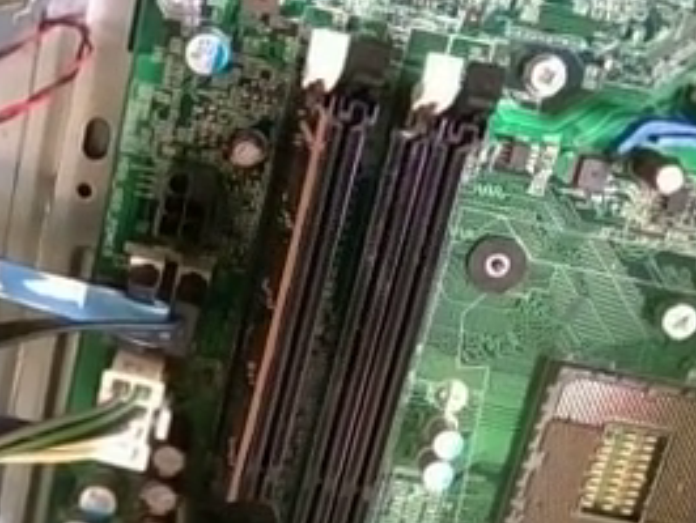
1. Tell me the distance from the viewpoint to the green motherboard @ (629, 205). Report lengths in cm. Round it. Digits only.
22
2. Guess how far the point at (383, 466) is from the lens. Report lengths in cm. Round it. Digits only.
22
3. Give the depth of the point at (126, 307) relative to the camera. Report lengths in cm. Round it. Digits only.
19
